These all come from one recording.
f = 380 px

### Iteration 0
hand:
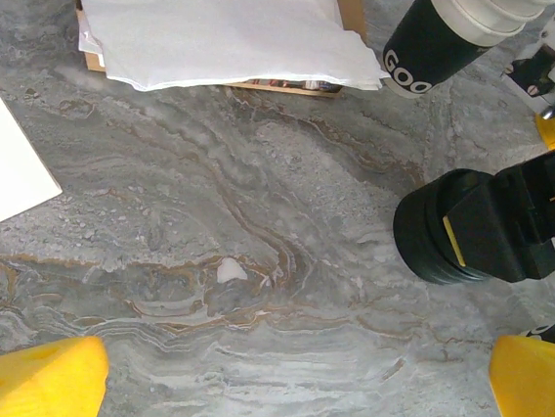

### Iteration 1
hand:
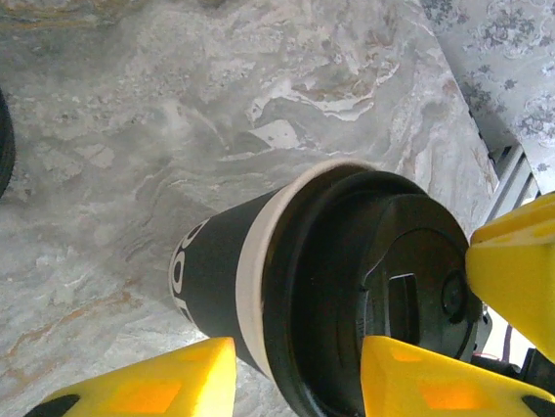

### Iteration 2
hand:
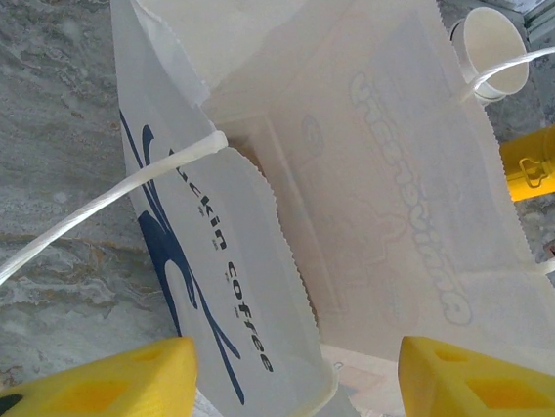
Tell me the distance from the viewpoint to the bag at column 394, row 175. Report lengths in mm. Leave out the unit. 191
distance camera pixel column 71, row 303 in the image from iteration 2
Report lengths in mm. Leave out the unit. 341
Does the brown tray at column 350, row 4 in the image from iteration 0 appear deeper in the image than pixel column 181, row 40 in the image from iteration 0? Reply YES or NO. YES.
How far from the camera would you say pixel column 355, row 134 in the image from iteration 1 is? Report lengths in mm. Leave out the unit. 294
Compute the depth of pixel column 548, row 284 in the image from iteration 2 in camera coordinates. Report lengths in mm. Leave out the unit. 138
